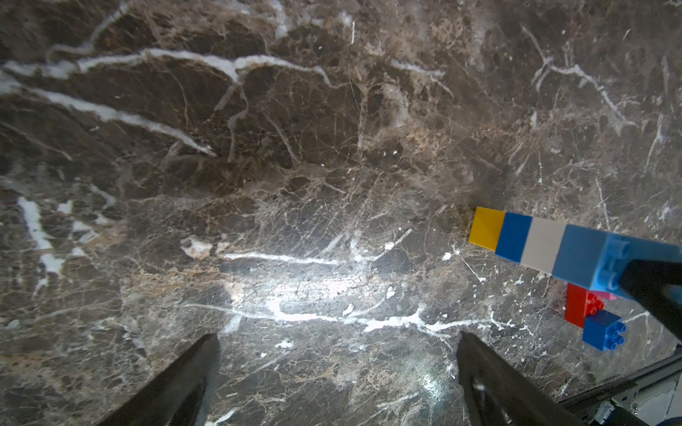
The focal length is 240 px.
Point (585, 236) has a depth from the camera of 0.14 metres.
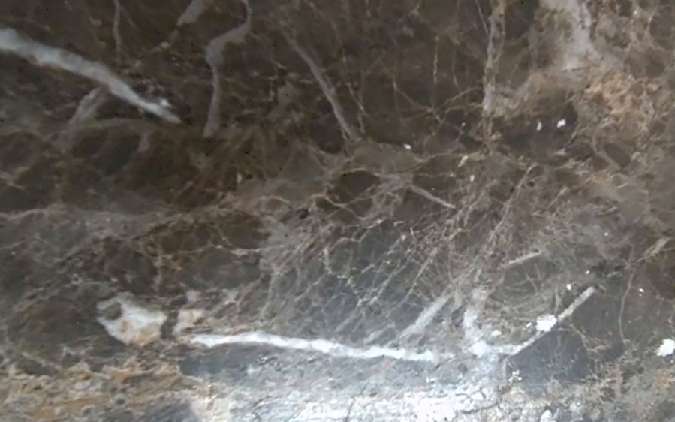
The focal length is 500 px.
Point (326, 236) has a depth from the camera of 0.16 metres.
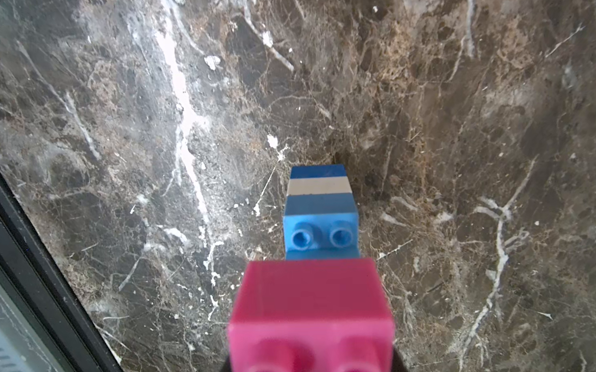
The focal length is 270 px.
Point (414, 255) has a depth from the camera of 0.23 metres.
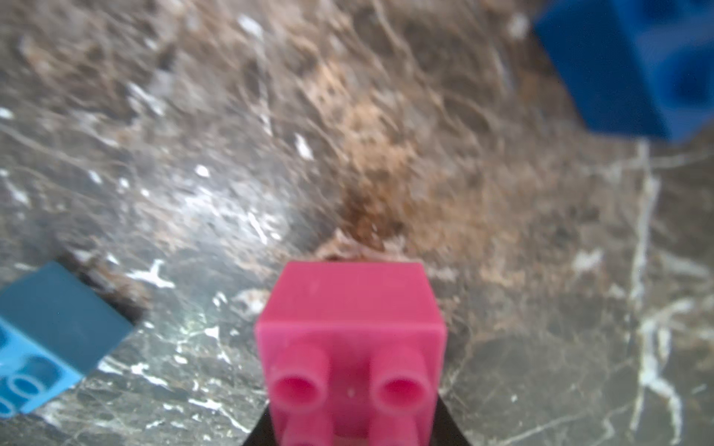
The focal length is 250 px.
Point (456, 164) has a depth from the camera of 0.07 metres.
